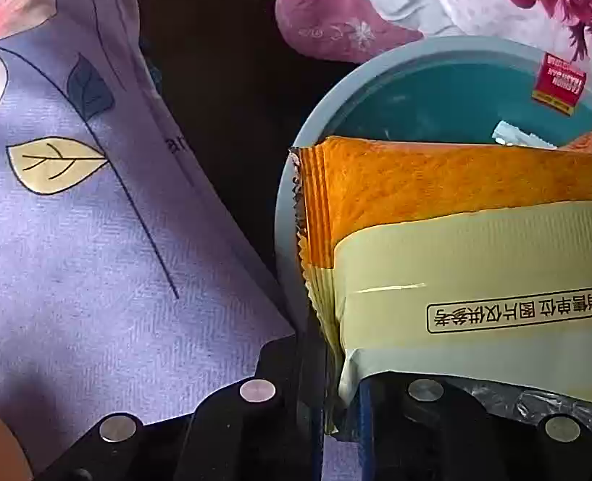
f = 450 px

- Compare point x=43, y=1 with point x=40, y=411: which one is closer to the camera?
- Closer: point x=40, y=411
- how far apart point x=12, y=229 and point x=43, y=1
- Just about 152 mm.
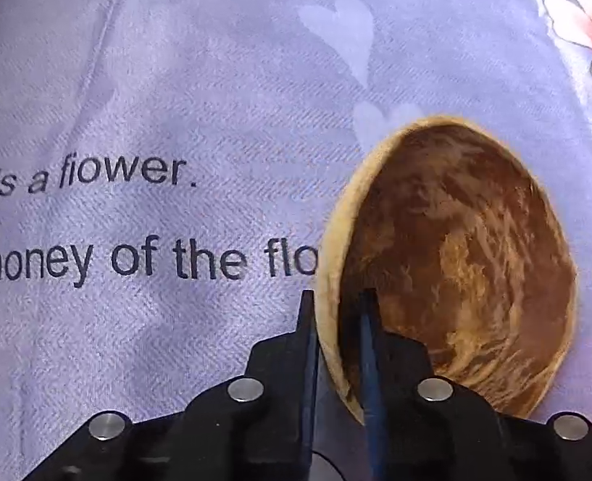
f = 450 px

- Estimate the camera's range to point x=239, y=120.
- About 165 mm.
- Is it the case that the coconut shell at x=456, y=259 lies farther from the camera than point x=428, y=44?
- No.
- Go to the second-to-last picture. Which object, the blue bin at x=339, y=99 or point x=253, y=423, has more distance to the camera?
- It's the blue bin at x=339, y=99.
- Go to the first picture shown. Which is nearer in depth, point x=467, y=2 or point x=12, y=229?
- Point x=12, y=229, by the look of it.
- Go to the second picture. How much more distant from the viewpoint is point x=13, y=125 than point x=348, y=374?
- My estimate is 42 mm.
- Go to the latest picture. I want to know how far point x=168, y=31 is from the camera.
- It's roughly 176 mm from the lens.
